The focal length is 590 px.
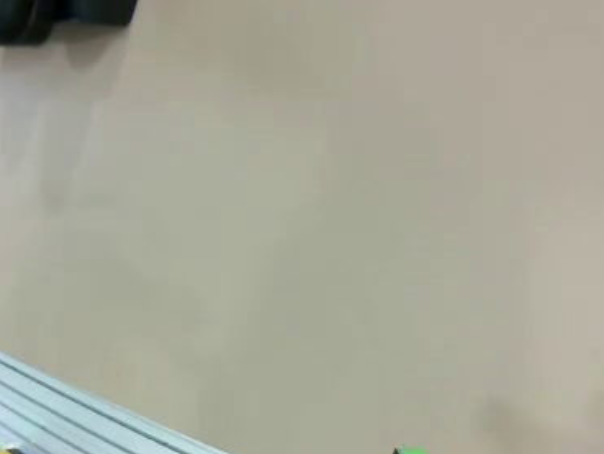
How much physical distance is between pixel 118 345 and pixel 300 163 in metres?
0.235

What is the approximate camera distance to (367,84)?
17.92 inches

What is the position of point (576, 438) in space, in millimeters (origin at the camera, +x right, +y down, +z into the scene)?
(188, 134, 352)

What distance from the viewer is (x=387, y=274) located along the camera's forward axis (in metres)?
0.427

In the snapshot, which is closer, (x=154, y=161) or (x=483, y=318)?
(x=483, y=318)

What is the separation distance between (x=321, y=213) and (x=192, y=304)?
0.448 feet

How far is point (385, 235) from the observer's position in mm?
432

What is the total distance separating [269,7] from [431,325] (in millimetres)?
302

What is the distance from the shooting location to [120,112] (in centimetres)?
56.3

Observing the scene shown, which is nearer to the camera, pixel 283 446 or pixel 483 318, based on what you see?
pixel 483 318

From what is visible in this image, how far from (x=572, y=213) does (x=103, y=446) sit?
602 mm

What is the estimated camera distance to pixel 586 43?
1.267ft

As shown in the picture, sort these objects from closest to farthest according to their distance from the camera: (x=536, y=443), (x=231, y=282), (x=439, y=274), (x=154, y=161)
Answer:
(x=536, y=443) → (x=439, y=274) → (x=231, y=282) → (x=154, y=161)

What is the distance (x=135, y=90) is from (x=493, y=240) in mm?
362

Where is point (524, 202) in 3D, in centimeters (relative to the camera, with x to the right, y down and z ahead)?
(15.4, -1.9, 39.3)

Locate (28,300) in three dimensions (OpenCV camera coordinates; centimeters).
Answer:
(-29.0, 7.5, 58.3)

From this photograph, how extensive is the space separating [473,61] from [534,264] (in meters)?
0.153

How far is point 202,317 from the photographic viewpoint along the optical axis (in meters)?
0.488

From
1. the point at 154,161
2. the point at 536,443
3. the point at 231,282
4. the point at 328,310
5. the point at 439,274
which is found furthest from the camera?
the point at 154,161

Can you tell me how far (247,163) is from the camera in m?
0.491

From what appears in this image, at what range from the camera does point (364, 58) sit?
1.509 feet

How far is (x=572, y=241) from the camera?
1.231 ft

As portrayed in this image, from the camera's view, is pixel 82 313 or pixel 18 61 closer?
pixel 82 313
